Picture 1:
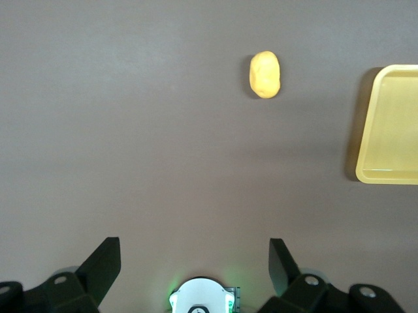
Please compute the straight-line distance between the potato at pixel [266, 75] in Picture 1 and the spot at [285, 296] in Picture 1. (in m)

They're about 0.460 m apart.

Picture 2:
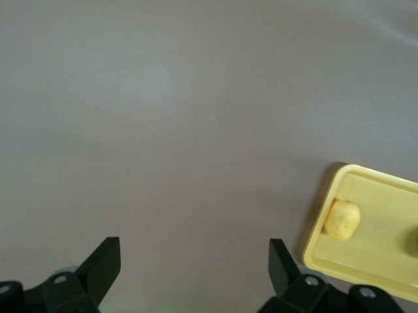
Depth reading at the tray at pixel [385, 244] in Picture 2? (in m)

About 0.566 m from the camera.

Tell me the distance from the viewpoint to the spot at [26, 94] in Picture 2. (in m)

It's roughly 0.606 m from the lens.

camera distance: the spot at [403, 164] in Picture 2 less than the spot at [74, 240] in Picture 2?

Yes.

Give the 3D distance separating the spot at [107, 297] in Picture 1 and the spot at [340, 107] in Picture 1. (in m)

Looks like 0.817 m.

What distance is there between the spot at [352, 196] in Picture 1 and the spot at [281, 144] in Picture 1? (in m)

My estimate is 0.224 m.

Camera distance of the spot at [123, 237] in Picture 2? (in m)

About 0.634 m.

